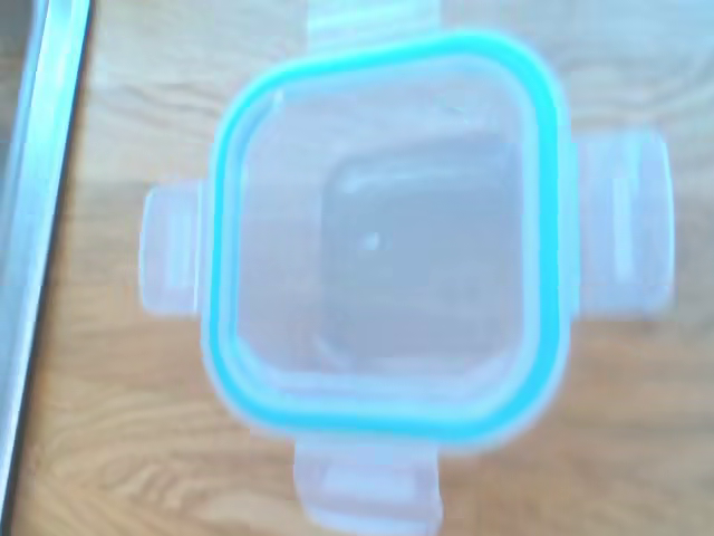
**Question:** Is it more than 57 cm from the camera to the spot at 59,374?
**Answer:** nope

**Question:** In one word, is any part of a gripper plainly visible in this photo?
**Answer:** No

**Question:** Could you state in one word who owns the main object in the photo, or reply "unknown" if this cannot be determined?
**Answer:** Unknown

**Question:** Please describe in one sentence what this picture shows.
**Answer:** The picture shows a blurry view from above of a clear food container with a turquoise seal and clear side flaps, resting on a wooden surface beside a metallic edge.

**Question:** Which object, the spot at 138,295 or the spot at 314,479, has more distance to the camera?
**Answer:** the spot at 138,295

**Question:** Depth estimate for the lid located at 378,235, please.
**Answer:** approx. 28.1 cm

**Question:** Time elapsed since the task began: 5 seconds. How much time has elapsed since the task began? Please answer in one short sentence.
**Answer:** 5 seconds have elapsed since the task began.

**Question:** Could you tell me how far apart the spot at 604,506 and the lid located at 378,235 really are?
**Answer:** approx. 13.3 cm

